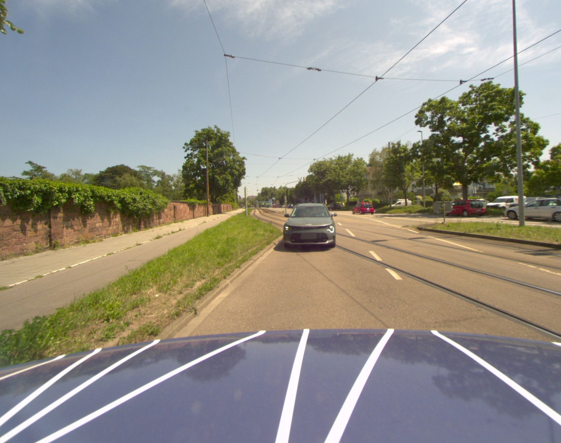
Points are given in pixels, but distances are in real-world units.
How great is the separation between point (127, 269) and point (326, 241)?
19.5 feet

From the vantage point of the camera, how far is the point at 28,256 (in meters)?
9.07

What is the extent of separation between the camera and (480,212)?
1887 centimetres

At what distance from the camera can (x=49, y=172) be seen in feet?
269

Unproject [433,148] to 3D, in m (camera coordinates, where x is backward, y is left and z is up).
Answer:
(-21.92, -14.73, 7.00)

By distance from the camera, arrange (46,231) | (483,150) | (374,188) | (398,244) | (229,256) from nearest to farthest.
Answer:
(229,256)
(398,244)
(46,231)
(483,150)
(374,188)

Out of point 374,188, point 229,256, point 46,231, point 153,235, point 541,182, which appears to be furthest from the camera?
point 374,188

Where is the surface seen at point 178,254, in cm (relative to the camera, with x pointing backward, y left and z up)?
(-801, 300, -98)

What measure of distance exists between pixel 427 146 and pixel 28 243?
2716cm

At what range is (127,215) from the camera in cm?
1479

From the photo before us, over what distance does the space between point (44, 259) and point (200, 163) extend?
44698 mm

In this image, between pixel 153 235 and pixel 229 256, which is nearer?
pixel 229 256

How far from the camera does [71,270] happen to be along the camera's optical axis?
289 inches

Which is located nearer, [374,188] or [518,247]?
[518,247]

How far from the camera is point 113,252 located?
10.1 metres

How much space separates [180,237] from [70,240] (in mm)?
4287

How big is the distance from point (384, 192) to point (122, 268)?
164 feet

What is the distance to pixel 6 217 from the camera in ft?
27.4

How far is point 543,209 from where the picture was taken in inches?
535

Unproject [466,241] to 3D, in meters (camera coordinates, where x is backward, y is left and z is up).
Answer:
(-8.83, -7.11, -0.77)

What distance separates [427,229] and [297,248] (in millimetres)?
7718

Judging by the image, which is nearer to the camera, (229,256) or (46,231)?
(229,256)

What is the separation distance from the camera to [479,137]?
20.1 metres
